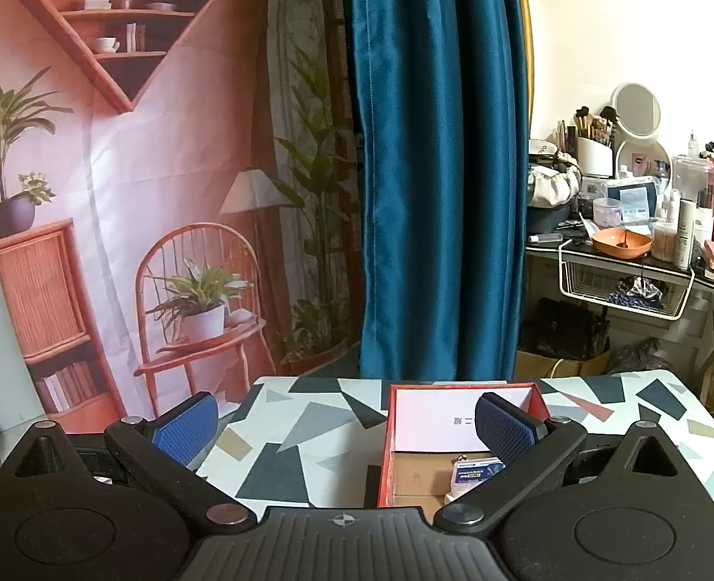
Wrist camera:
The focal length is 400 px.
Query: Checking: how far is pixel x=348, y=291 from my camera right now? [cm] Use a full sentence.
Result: The camera sees pixel x=348, y=291 at a depth of 160.0 centimetres.
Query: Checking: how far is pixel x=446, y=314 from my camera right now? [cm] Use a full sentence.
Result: The camera sees pixel x=446, y=314 at a depth of 77.5 centimetres.
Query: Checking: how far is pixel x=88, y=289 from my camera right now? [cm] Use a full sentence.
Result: The camera sees pixel x=88, y=289 at a depth of 80.8 centimetres.
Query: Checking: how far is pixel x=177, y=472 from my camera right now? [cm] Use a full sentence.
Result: The camera sees pixel x=177, y=472 at a depth of 6.9 centimetres.
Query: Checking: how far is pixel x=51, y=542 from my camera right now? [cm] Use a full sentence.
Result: The camera sees pixel x=51, y=542 at a depth of 3.9 centimetres.
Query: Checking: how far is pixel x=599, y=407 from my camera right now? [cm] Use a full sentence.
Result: The camera sees pixel x=599, y=407 at a depth of 64.7 centimetres.
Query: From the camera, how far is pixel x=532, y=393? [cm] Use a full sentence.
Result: The estimated depth of pixel x=532, y=393 from the camera is 53.7 centimetres.
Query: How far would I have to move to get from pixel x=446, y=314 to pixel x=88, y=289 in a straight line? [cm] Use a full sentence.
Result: The distance separating pixel x=446, y=314 and pixel x=88, y=289 is roughly 82.9 centimetres.
